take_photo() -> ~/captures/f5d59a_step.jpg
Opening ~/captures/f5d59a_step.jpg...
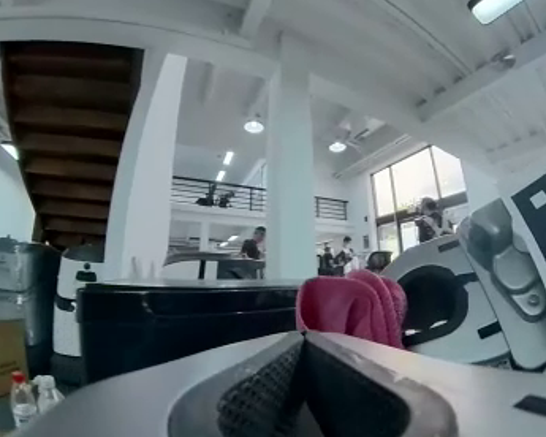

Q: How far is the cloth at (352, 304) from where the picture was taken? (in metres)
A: I'd estimate 0.14 m.
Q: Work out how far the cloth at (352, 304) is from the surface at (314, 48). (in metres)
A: 2.07 m
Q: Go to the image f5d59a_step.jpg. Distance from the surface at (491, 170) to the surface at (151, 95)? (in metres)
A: I get 4.51 m.
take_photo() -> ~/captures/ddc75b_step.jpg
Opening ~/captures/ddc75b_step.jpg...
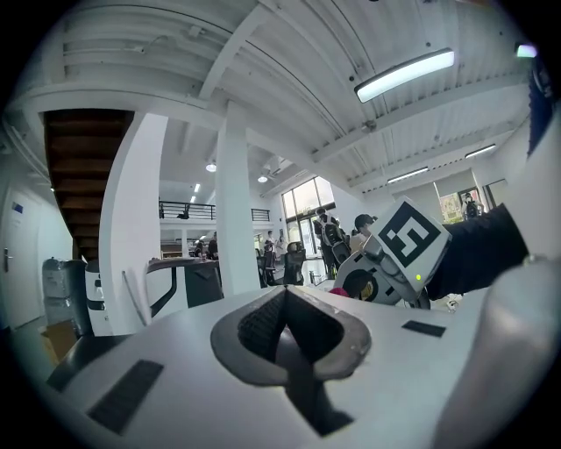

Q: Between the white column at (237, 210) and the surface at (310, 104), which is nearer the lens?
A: The white column at (237, 210) is nearer.
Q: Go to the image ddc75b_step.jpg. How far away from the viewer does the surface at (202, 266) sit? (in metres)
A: Depth: 1.05 m.
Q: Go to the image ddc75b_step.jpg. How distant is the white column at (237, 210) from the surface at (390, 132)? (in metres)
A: Straight line: 2.75 m.
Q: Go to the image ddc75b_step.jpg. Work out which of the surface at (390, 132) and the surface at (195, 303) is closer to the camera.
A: The surface at (195, 303) is closer.
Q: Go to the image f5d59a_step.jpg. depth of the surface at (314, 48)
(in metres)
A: 1.64 m or so.
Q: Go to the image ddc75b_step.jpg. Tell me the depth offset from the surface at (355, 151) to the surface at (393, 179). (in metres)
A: Close to 0.67 m.
